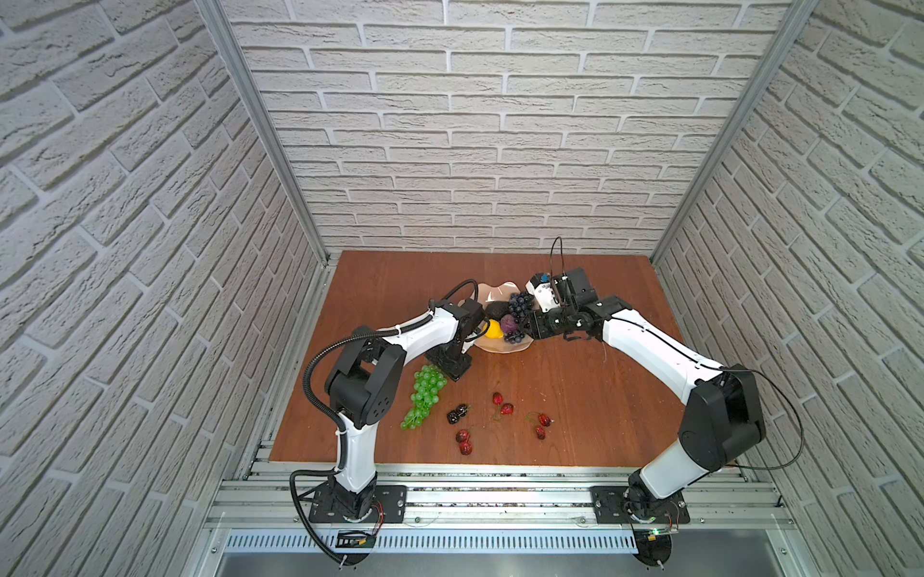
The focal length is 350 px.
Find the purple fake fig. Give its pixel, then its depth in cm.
(508, 323), 100.1 cm
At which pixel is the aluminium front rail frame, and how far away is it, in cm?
(451, 510), 74.8 cm
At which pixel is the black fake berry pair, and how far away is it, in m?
(453, 416), 0.860 m
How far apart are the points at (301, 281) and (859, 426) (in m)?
1.374
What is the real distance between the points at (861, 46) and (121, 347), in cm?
133.8
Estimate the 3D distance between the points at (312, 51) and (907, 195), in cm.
114.1
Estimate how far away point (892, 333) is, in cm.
56.1
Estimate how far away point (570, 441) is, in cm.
84.9
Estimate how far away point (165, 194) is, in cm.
61.3
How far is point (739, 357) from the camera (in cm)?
88.9
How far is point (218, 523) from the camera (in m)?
0.725
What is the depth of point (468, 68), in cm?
81.9
